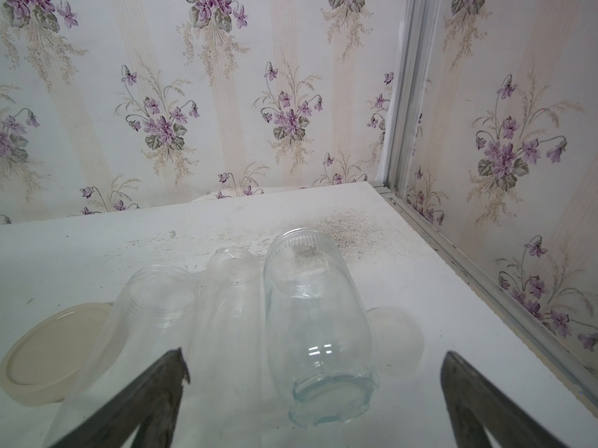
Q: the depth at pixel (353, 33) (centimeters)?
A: 43.6
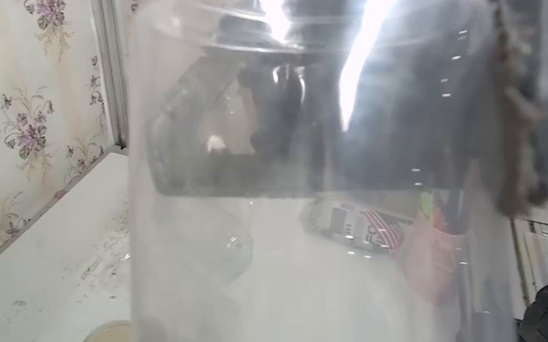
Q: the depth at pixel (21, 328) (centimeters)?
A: 59.0
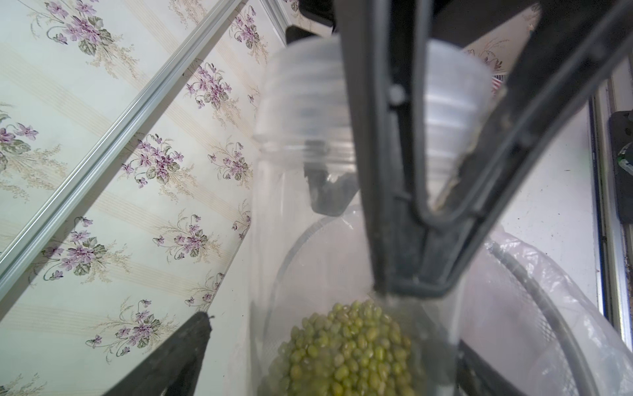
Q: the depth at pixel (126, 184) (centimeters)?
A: 47.2
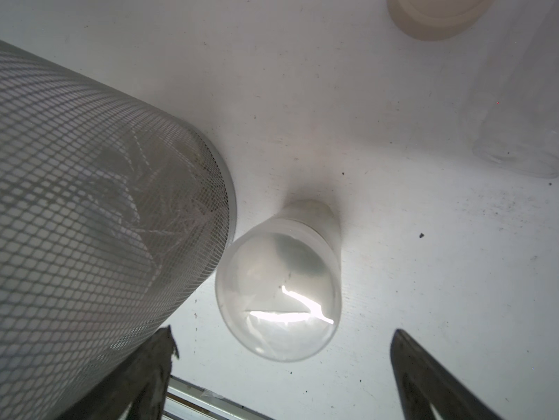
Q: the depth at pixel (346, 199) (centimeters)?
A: 22.3
